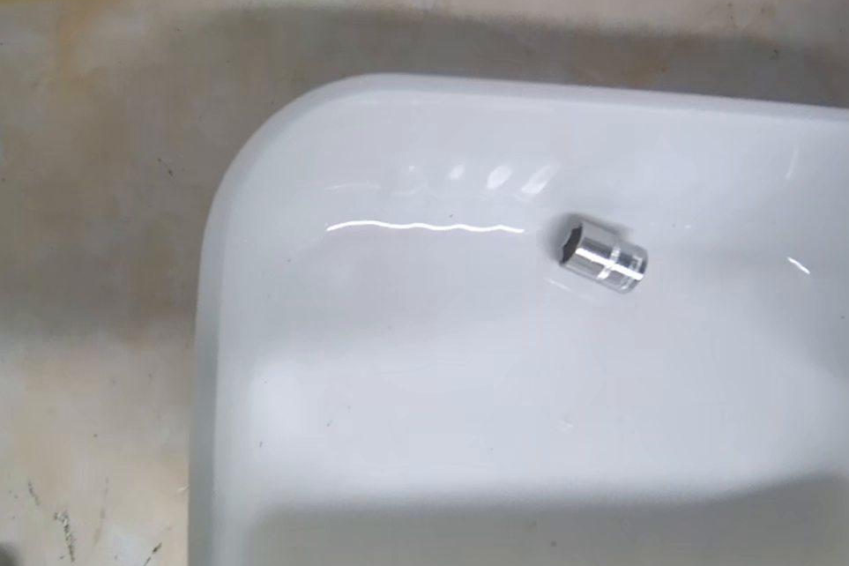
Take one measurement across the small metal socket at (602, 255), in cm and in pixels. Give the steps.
True span ≈ 3.2 cm
Edges: (565, 239), (644, 273)
Span in pixels = sqrt((644 - 565)^2 + (273 - 239)^2) = 86 px
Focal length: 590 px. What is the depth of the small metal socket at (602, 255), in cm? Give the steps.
Distance = focal length * true span / span in pixels = 590 * 3.2 / 86 = 22.0 cm
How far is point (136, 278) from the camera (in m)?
0.21
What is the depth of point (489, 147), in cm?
17.8
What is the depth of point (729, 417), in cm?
23.0
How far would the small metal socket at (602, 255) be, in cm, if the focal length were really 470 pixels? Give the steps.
Distance = focal length * true span / span in pixels = 470 * 3.2 / 86 = 17.5 cm
